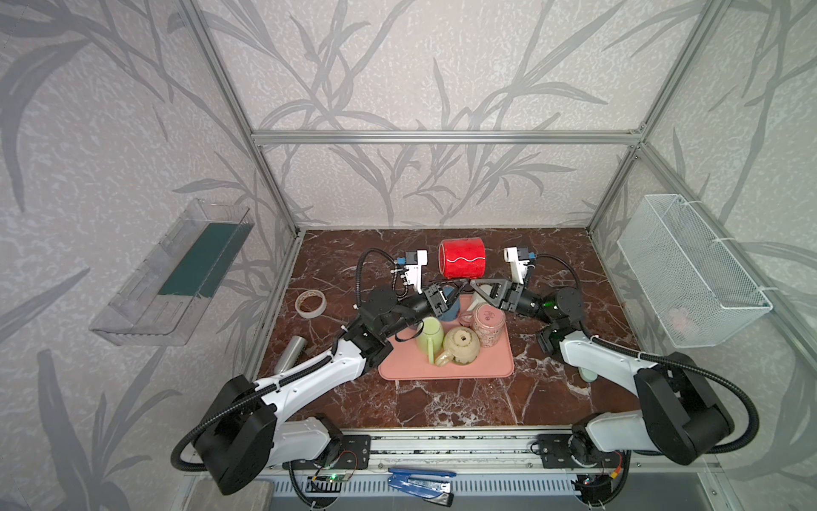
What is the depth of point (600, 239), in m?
1.248
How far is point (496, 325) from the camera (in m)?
0.845
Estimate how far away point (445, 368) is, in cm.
87.3
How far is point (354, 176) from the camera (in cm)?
110.2
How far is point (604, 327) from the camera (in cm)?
97.4
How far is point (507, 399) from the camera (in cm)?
83.4
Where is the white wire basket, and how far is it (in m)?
(695, 286), 0.651 m
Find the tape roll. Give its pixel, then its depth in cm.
(317, 312), 98.6 cm
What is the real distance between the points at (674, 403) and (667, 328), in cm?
38.2
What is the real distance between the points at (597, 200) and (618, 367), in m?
0.849
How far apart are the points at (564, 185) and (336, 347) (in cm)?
97.7
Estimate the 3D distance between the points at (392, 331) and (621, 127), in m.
0.932
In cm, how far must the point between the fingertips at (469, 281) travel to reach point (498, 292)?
6.6
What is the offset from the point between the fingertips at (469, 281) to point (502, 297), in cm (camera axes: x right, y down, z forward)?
6.6, 3.3, -2.7
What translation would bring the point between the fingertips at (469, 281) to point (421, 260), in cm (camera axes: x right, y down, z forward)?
-10.7, -4.7, -4.4
